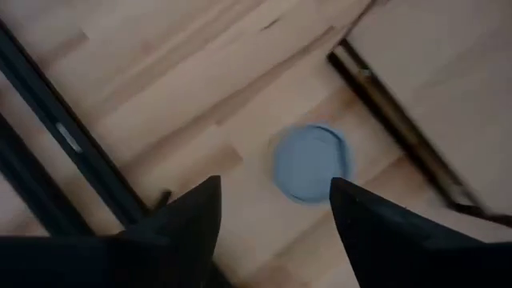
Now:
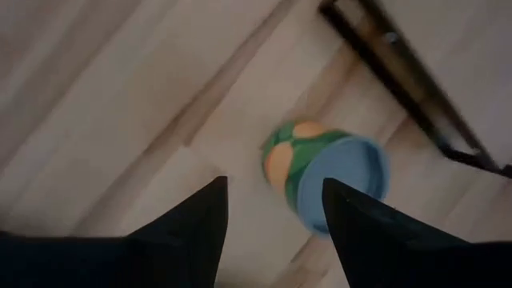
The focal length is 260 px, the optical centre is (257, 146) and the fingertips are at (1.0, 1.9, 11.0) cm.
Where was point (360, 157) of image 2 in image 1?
[333, 147]
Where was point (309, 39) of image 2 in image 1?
[317, 76]
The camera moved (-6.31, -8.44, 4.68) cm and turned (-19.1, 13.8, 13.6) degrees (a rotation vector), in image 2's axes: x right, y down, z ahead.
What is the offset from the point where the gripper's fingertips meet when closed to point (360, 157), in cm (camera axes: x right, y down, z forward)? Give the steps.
In image 1: (333, 147)
Lens distortion: small
Without the rotation = (333, 147) rotated by (19.1, -13.8, -13.6) degrees = (259, 48)
Disparity in y = 48 - 157 = -109 px
Pixels from centre = 48 - 146 = -98 px
Depth = (focal length * move down - pixels from centre * move ahead) / disparity = (260 * (-8.44) - (-98) * 4.68) / (-109) = (-2194.4 - (-458.64)) / (-109) = -1735.76 / (-109) = 15.9 cm
Right of the camera = (x - centre x) * depth / focal length = (360 - 257) * 15.9 / 260 = 6.3 cm
Down from the camera = (y - centre y) * depth / focal length = (157 - 146) * 15.9 / 260 = 0.7 cm
Offset = (right, down, depth) - fingertips = (6.3, 0.7, 15.9) - (1.0, 1.9, 11.0) = (5.3, -1.2, 4.9) cm
Between the fingers? no
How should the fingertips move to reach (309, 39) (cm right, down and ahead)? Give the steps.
In image 1: (317, 76)
Lens distortion: small
Without the rotation = (317, 76) rotated by (19.1, -13.8, -13.6) degrees = (226, -34)
Disparity in x = 226 - 309 = -83 px
Pixels from centre = 226 - 257 = -31 px
Depth = (focal length * move right - pixels from centre * move ahead) / disparity = (260 * (-6.31) - (-31) * 4.68) / (-83) = (-1640.6 - (-145.08)) / (-83) = -1495.52 / (-83) = 18.0 cm
Right of the camera = (x - centre x) * depth / focal length = (309 - 257) * 18.0 / 260 = 3.6 cm
Down from the camera = (y - centre y) * depth / focal length = (39 - 146) * 18.0 / 260 = -7.4 cm
Offset = (right, down, depth) - fingertips = (3.6, -7.4, 18.0) - (1.0, 1.9, 11.0) = (2.6, -9.3, 7.0) cm
Between the fingers? no
